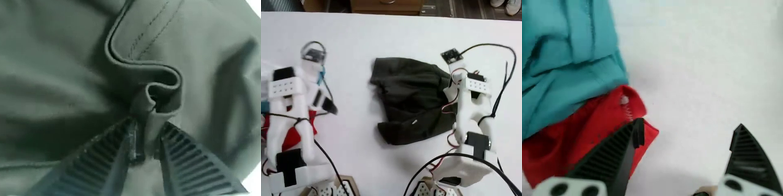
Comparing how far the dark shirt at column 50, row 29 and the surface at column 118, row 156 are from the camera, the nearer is the surface at column 118, row 156.
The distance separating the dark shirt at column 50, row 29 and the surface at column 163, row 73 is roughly 2 inches.
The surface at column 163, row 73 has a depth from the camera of 5 inches.
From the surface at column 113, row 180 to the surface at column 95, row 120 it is 2 inches.
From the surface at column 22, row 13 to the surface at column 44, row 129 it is 2 inches.
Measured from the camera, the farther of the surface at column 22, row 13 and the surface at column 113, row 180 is the surface at column 22, row 13.
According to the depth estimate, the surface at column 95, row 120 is 6 inches from the camera.
